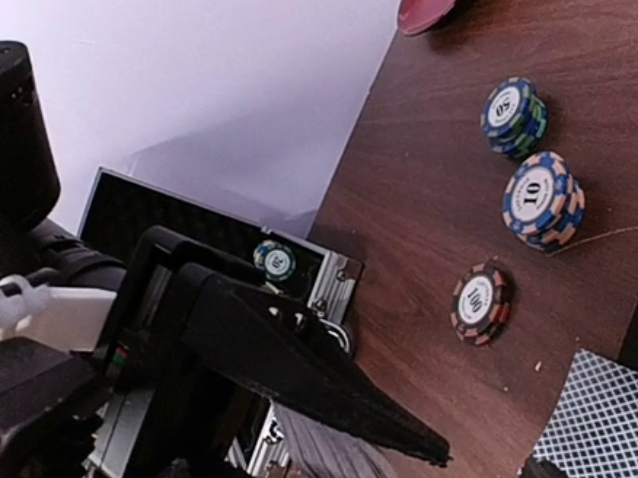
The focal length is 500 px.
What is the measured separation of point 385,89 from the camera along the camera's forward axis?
1.605ft

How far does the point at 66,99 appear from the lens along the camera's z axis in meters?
0.495

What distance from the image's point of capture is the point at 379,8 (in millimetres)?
577

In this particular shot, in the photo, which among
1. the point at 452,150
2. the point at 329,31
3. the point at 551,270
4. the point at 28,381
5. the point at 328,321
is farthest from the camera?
the point at 329,31

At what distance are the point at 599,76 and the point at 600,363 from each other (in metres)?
0.149

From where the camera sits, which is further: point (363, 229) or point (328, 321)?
point (363, 229)

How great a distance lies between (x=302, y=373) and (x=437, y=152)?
0.267 meters

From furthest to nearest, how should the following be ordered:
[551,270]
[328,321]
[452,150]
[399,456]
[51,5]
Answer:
[51,5], [328,321], [452,150], [399,456], [551,270]

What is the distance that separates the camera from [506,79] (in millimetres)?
300

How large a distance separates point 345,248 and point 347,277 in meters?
0.051

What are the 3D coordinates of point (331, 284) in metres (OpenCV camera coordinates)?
(0.010, 0.036, 0.390)

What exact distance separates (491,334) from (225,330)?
161mm

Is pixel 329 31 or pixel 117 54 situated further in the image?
pixel 329 31

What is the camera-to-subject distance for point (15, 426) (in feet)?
0.205

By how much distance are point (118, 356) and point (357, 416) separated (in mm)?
69

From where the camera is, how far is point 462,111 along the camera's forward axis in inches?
13.36

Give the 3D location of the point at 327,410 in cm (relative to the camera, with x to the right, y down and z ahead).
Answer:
(0.2, 4.3, 12.1)

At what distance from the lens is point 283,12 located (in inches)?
21.49

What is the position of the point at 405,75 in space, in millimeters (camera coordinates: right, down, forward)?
(82, -158, 454)

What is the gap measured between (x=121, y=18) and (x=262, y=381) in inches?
20.23

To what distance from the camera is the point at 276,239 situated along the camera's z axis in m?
0.546

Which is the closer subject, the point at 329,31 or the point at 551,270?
the point at 551,270

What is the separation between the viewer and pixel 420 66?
1.406ft
